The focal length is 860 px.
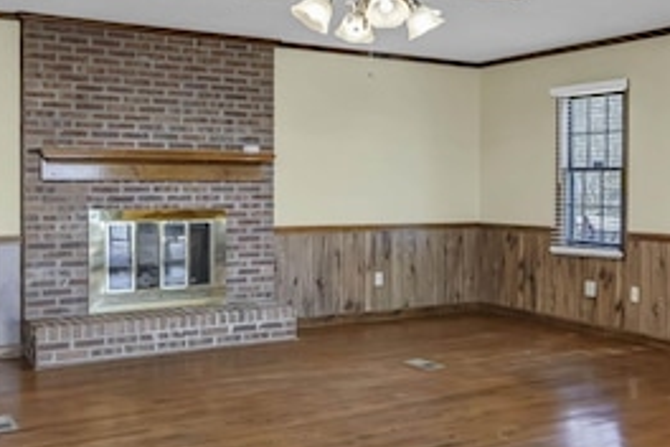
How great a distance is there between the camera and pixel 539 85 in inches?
304

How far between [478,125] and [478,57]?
80 centimetres

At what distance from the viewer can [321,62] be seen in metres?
7.79

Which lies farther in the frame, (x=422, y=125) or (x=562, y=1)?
(x=422, y=125)

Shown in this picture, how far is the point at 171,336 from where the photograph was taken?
6.73 meters

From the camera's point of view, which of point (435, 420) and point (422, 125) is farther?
point (422, 125)

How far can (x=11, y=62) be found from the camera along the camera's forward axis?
670 cm

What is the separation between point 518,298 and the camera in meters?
7.99

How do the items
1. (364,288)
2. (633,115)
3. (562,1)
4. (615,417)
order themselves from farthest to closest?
(364,288)
(633,115)
(562,1)
(615,417)

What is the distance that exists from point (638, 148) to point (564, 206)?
104 cm

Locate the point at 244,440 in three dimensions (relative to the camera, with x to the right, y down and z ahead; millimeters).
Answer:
(-418, 1064, 4404)

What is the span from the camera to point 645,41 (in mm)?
6501

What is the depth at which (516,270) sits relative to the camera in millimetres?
8039

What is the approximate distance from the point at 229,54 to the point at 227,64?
0.09m

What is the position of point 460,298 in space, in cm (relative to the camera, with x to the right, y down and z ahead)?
(126, 74, 846)

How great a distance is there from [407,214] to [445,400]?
11.2ft

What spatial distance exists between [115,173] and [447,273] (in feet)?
10.6

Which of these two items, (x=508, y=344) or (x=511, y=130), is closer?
(x=508, y=344)

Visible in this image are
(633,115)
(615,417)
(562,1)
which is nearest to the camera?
(615,417)

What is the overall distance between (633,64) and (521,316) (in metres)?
2.60

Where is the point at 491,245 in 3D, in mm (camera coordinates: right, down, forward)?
(1551, 213, 8394)

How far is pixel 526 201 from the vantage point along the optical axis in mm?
7927

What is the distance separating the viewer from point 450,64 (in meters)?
8.39
